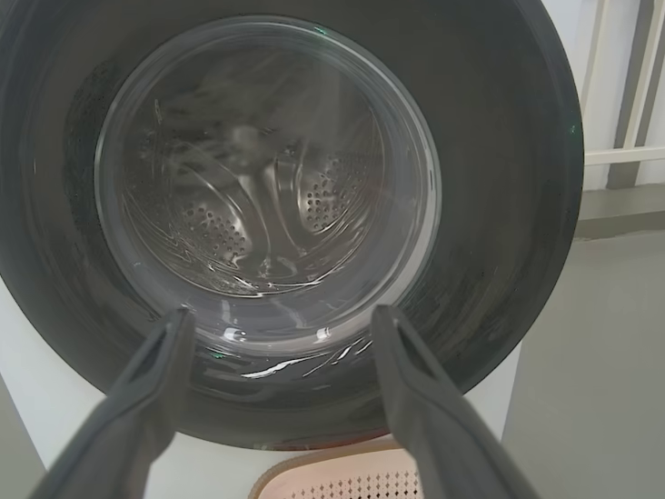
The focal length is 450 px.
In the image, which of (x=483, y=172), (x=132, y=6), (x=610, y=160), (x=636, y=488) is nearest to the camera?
(x=132, y=6)

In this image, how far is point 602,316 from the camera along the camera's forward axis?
1.03 meters

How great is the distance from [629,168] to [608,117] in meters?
0.20

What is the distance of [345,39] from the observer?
359 millimetres

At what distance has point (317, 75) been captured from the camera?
0.38m

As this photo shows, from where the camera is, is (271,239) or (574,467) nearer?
(271,239)

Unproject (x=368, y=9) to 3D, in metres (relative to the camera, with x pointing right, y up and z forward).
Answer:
(0.027, 0.181, 0.339)

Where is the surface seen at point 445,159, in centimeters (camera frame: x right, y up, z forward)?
(9.8, 7.9, 40.3)

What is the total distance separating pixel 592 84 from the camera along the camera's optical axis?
4.804ft

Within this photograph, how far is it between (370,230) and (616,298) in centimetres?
89.1

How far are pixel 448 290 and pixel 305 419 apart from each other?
0.648ft

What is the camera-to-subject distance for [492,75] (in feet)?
1.16

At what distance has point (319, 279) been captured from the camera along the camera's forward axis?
0.48 meters

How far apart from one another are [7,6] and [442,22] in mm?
310

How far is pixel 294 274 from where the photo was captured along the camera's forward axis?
0.48 meters

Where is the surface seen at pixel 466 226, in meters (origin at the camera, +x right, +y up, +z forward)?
(0.122, 0.021, 0.424)

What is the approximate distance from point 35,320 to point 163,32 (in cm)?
27.6

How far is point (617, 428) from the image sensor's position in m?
0.74

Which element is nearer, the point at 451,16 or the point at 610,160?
the point at 451,16

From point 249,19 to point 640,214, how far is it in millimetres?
1480

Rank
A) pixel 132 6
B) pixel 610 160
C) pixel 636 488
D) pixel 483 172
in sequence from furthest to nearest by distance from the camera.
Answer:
pixel 610 160 > pixel 636 488 > pixel 483 172 > pixel 132 6

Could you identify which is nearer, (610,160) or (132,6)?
(132,6)

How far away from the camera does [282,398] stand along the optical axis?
46.6cm
